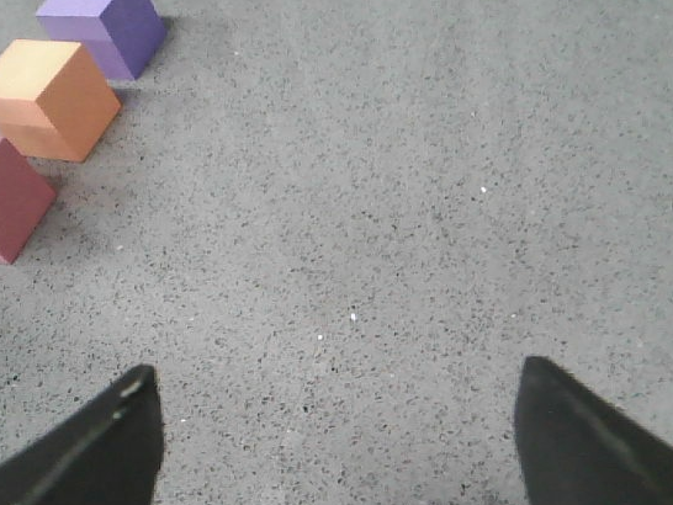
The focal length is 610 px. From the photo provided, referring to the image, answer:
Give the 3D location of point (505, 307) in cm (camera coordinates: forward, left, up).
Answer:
(31.8, -8.8, -2.9)

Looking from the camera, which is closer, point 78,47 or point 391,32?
point 78,47

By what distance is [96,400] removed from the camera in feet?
0.317

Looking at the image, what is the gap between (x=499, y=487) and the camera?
27.1 centimetres

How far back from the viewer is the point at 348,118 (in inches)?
16.55

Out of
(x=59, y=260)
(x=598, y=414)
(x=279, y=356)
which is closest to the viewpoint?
(x=598, y=414)

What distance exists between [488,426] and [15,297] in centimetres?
29.5

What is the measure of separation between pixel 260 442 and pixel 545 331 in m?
0.152

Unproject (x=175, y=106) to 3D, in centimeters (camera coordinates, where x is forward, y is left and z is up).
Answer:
(46.3, 12.3, 11.2)

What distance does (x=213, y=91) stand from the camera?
0.465 m

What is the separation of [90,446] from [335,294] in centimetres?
25.7

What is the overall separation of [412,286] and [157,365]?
0.483 ft

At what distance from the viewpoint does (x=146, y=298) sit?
0.365 meters

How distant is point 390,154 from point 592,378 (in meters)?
0.183

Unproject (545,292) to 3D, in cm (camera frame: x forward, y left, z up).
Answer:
(31.8, -10.9, -2.1)

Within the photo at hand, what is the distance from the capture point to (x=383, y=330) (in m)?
0.324

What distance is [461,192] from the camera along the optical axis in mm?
366

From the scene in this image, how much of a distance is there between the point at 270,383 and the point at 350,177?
0.143m

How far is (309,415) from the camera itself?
1.001 ft

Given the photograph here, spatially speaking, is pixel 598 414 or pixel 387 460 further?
pixel 387 460

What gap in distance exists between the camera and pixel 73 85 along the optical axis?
1.388 feet

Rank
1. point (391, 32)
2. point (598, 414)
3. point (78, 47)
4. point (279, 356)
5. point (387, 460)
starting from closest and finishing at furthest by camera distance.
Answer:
point (598, 414), point (387, 460), point (279, 356), point (78, 47), point (391, 32)

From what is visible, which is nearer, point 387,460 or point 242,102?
point 387,460
